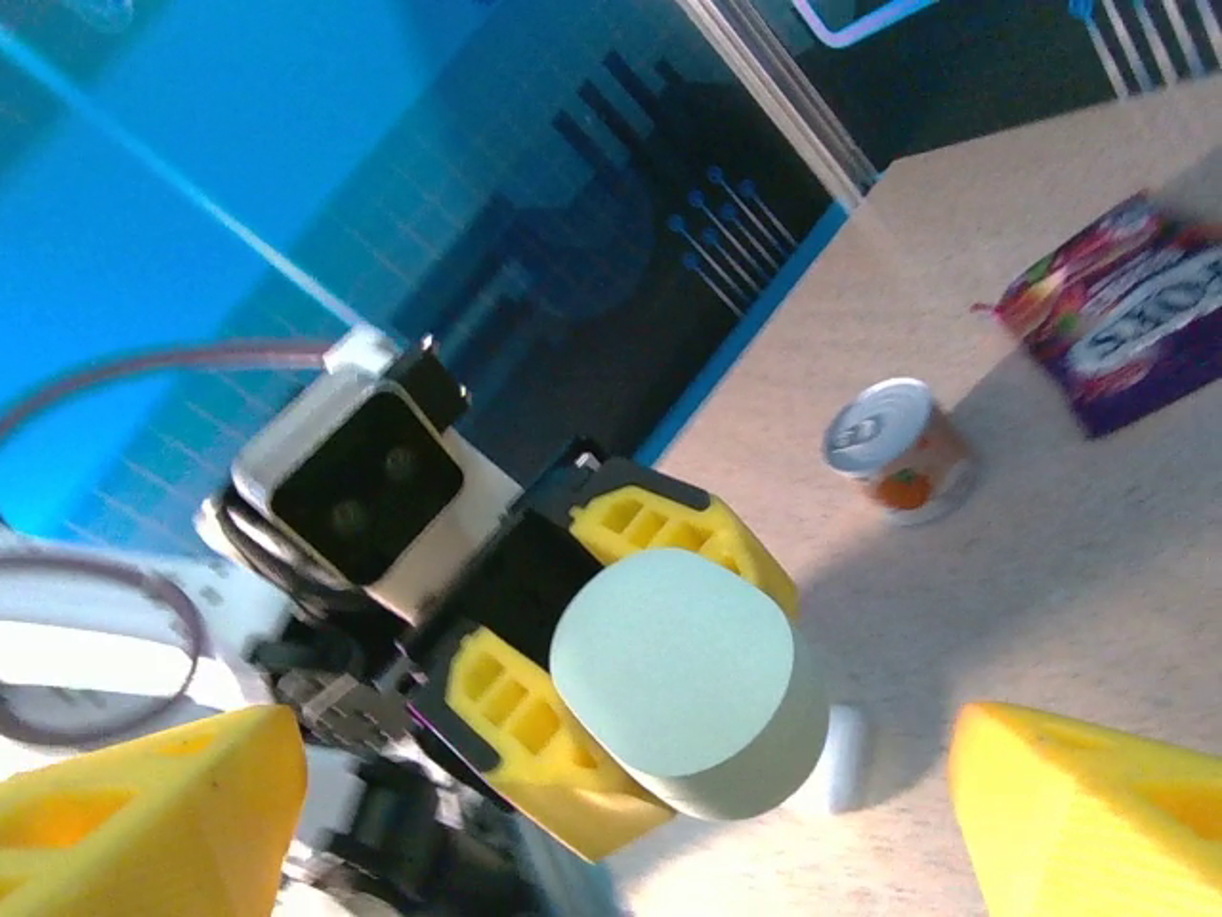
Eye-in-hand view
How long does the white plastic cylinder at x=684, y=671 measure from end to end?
Looks like 5.8 cm.
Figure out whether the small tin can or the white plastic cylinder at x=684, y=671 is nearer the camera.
The white plastic cylinder, it seems.
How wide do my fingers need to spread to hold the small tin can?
The small tin can: about 6.4 cm.
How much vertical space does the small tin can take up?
Its top is 6.2 cm up.
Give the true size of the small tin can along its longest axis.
That's around 9.1 cm.
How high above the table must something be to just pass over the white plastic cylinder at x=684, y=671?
It reaches 26.9 cm.
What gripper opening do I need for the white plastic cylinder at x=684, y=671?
Around 3.9 cm across.
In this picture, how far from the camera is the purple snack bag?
The depth is 41.2 cm.
